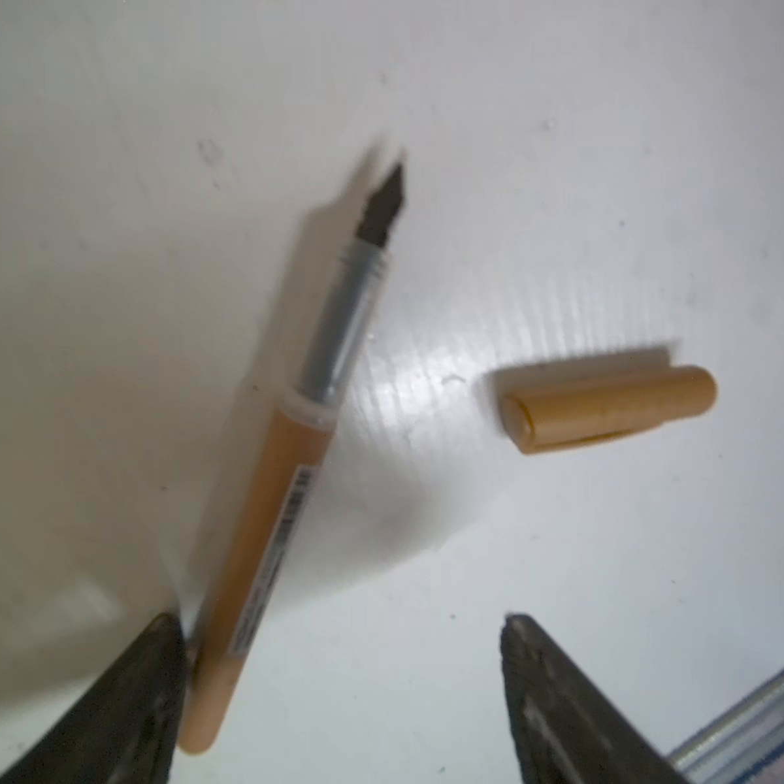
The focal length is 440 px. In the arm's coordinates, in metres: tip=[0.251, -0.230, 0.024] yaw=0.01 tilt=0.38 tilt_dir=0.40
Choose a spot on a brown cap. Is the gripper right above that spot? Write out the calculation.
Brown cap: at (609, 407)
Spot straight below the gripper: (329, 597)
Offset right in the picture ~ 0.063 m
Offset up in the picture ~ 0.042 m
Picture right, in the arm's axes = (cos(yaw), sin(yaw)) = (cos(0.01), sin(0.01)) = (1.000, 0.010)
Picture up, in the arm's axes = (-sin(yaw), cos(yaw)) = (-0.010, 1.000)
Move = offset right * picture right + offset up * picture up = 0.063 * (1.000, 0.010) + 0.042 * (-0.010, 1.000) = (0.063, 0.043) m
Goal = tip + move = (0.251, -0.230) + (0.063, 0.043) = (0.314, -0.187) m
Length of the move = sqrt(0.063**2 + 0.043**2) = 0.076 m
Lined up (within 0.02 m)? 0.076 >= 0.02, so no
